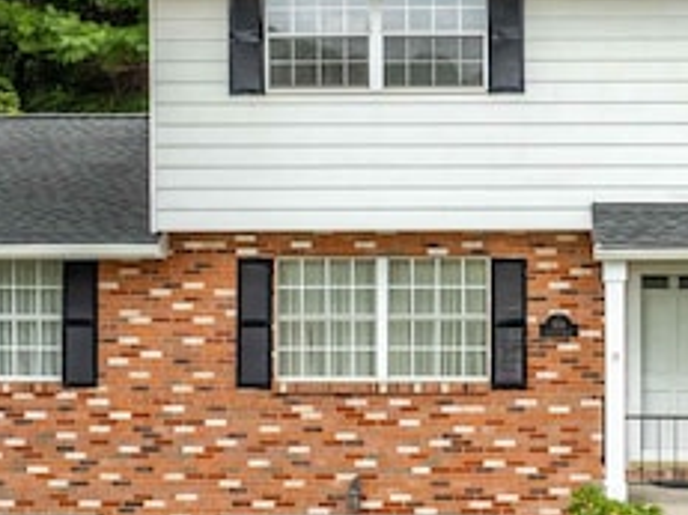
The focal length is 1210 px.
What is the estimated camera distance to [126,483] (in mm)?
11537

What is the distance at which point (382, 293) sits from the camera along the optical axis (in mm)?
11516

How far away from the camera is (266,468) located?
1139cm

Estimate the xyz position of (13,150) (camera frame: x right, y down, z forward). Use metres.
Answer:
(-3.52, -1.14, 13.65)

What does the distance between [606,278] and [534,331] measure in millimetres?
924

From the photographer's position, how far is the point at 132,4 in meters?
21.9

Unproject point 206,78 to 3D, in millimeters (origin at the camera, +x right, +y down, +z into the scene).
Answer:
(-1247, -1656, 11628)

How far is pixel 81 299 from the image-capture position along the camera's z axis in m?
11.7

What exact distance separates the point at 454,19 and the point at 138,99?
13510 mm

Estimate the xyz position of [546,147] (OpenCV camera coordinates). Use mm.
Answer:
(1895, -1025, 11200)

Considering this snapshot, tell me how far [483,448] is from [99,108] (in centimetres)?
1485

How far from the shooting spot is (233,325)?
11548mm

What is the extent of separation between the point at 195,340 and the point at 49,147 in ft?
11.3

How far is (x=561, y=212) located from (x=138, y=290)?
4021 mm

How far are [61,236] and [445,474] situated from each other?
414 centimetres

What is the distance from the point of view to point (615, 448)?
34.7 ft

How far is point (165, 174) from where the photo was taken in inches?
455

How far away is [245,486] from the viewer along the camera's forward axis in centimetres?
1140
